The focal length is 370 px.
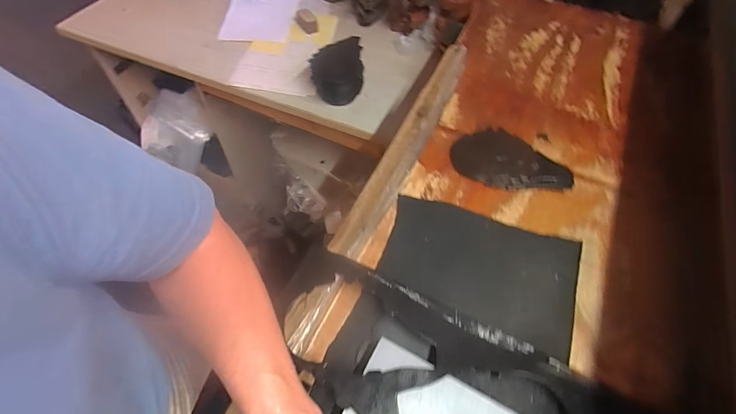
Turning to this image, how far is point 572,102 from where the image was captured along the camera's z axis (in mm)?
608

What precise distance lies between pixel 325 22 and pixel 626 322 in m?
1.02

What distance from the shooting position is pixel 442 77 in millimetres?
621

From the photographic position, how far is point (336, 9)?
111.5 centimetres

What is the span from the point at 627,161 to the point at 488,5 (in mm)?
445

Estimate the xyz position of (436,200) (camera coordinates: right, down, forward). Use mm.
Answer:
(93, -9, 502)

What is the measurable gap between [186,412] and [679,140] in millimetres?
753

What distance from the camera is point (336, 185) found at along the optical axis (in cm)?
131.8

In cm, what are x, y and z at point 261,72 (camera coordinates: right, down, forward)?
(-27.1, -34.4, 94.0)

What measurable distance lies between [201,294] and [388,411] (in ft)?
0.64

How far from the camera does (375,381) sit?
344mm

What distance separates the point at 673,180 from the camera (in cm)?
51.2

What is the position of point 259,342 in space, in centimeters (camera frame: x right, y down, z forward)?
(-8.4, 10.5, 28.6)

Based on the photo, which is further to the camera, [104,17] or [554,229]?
[104,17]

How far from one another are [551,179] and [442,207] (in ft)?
0.52

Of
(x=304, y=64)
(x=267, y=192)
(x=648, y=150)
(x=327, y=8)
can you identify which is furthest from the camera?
(x=267, y=192)

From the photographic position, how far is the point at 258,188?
4.981ft

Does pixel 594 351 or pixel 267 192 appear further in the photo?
pixel 267 192

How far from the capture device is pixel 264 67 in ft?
3.12

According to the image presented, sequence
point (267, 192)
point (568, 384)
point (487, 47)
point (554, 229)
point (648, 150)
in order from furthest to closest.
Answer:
point (267, 192) > point (487, 47) > point (648, 150) > point (554, 229) > point (568, 384)

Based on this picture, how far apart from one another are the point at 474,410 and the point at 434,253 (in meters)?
0.18

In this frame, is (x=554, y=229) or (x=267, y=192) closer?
(x=554, y=229)

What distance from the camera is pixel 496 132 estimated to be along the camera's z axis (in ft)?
1.79
